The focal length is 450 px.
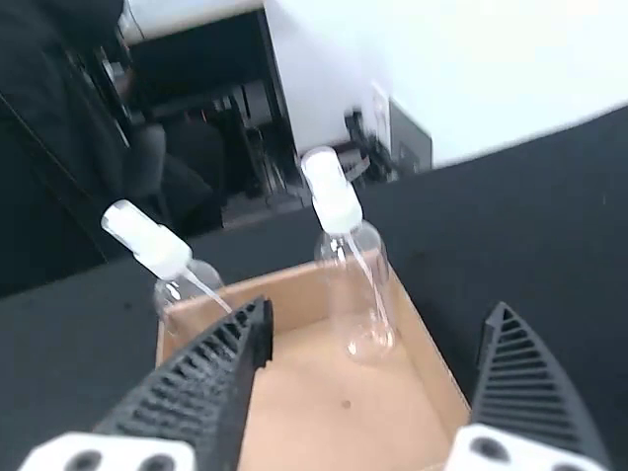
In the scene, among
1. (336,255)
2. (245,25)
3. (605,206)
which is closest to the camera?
(336,255)

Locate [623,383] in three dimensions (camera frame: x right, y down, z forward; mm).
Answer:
(168, 80, 244)

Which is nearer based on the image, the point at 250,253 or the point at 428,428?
the point at 428,428

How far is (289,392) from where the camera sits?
283mm

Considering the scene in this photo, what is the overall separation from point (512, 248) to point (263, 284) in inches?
7.18

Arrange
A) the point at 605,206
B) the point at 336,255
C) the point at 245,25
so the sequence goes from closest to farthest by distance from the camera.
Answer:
the point at 336,255
the point at 605,206
the point at 245,25

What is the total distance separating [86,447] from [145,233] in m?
0.176

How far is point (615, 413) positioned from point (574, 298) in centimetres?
7.5

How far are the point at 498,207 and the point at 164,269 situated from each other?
260 millimetres

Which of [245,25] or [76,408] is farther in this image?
[245,25]

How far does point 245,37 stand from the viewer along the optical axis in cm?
134.0

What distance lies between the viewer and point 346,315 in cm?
28.4

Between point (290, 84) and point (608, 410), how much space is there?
1.335 metres

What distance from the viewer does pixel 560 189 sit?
14.21 inches

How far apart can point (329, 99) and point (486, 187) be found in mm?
1188

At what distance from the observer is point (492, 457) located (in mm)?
75

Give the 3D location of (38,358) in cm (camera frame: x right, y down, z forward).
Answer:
(-21.4, 9.6, 34.5)

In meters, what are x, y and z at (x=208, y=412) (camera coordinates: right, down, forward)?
(-0.021, 0.035, 0.088)

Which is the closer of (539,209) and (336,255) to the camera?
(336,255)

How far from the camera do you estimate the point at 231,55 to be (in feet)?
4.438

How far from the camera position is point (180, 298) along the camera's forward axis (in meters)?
0.263

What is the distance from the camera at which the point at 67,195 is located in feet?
2.246

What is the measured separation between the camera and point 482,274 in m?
0.318
